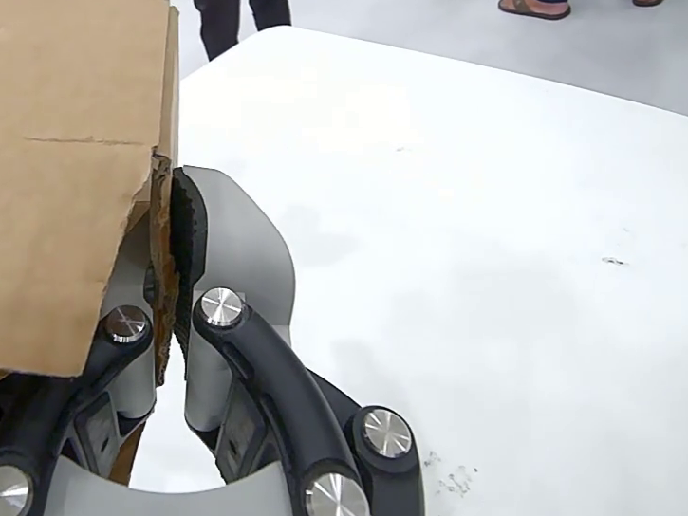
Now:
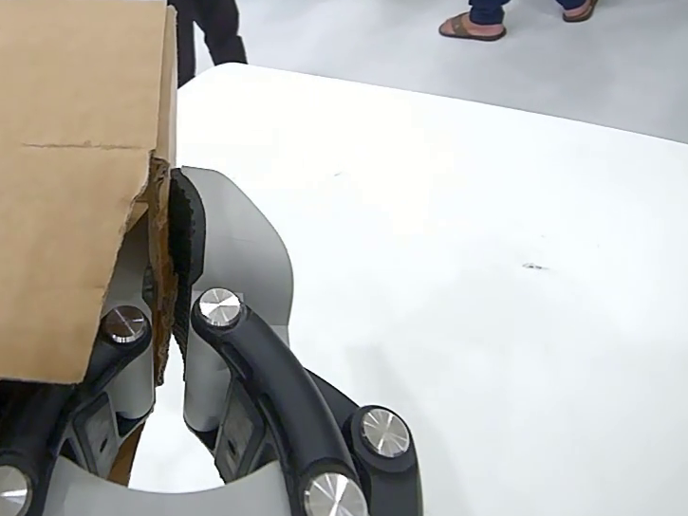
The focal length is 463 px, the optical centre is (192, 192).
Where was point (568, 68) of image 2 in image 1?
[638, 54]
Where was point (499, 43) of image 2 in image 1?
[563, 22]
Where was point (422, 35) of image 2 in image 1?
[481, 8]
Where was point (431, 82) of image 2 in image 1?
[487, 58]
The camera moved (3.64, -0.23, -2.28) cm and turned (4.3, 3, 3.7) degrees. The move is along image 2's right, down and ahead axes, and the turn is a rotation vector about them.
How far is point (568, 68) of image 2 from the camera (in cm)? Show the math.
Match in image 1: (638, 54)
Lens distortion: too large to triangulate
Estimated depth ≈ 133.6 cm
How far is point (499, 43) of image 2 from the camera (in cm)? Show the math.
Match in image 1: (563, 22)
Lens distortion: too large to triangulate
Estimated depth ≈ 158.1 cm
